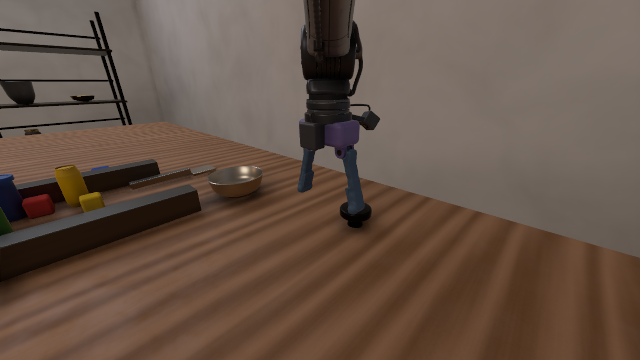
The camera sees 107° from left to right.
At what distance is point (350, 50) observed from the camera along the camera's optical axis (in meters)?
0.291

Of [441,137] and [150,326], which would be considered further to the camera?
[441,137]

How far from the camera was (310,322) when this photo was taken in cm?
27.0

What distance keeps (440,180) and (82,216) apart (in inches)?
47.16

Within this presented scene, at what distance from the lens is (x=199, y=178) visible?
70.2 centimetres

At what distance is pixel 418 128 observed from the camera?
111.7 cm

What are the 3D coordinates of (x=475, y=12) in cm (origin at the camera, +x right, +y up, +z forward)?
(56.1, 60.4, 86.2)

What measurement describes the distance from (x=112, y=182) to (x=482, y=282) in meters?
0.838

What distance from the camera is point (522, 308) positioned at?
0.283 metres

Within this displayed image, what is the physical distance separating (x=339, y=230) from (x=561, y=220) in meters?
0.931

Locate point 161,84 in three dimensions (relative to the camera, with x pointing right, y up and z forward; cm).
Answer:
(-235.2, 141.7, 354.4)

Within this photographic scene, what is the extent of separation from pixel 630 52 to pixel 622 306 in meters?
0.802

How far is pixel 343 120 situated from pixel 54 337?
41.3 cm

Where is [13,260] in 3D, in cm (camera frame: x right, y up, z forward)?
(-43.4, -11.4, 33.8)

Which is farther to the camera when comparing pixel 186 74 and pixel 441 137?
pixel 186 74

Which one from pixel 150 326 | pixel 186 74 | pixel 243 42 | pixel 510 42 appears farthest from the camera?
pixel 186 74

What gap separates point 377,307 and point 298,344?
101mm

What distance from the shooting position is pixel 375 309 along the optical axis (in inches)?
11.21

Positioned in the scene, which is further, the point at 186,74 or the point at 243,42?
the point at 186,74

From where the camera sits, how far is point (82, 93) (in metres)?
3.197

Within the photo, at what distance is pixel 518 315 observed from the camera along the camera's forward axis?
0.274m

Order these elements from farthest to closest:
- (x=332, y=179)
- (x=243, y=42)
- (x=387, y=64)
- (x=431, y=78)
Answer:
(x=243, y=42)
(x=387, y=64)
(x=431, y=78)
(x=332, y=179)

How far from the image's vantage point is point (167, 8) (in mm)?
2662
